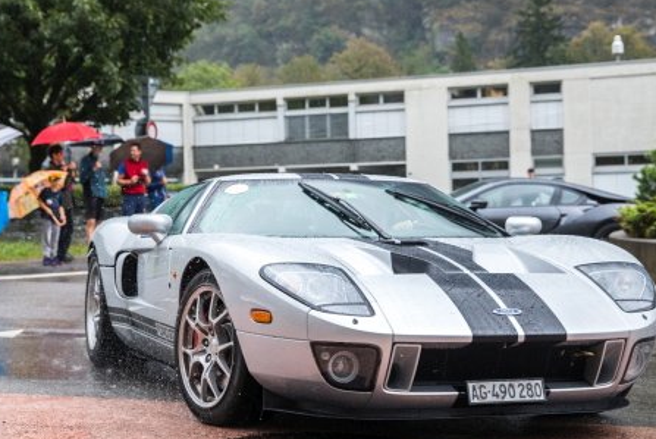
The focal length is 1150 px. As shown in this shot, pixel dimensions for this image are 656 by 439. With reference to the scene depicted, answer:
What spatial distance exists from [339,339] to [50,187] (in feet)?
43.5

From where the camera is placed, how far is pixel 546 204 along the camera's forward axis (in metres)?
16.4

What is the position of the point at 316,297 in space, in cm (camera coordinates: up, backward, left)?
(-31, -453, 5)

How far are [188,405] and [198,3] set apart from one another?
2622 cm

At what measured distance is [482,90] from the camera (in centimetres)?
5439

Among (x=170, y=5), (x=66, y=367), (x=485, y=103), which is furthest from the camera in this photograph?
(x=485, y=103)

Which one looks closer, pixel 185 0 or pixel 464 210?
pixel 464 210

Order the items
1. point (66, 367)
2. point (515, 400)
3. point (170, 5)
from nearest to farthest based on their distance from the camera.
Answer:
point (515, 400) < point (66, 367) < point (170, 5)

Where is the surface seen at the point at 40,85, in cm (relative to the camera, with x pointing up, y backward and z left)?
(345, -2986, 743)

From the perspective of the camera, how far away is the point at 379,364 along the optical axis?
14.4 ft

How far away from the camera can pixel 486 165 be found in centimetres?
5438

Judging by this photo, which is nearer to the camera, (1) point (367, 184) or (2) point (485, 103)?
(1) point (367, 184)

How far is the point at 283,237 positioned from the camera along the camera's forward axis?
540 centimetres

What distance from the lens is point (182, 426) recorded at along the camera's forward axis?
195 inches

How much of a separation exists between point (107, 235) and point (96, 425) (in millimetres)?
2250

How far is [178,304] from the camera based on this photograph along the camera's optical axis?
216 inches

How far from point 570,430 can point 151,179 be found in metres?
15.3

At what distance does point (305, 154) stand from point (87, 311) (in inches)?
2033

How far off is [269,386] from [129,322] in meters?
1.99

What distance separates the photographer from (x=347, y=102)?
57921 mm

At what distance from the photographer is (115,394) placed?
5891 millimetres

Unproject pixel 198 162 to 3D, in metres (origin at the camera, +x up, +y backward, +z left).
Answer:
(3.00, -60.46, 6.77)

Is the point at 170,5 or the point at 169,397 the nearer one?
the point at 169,397
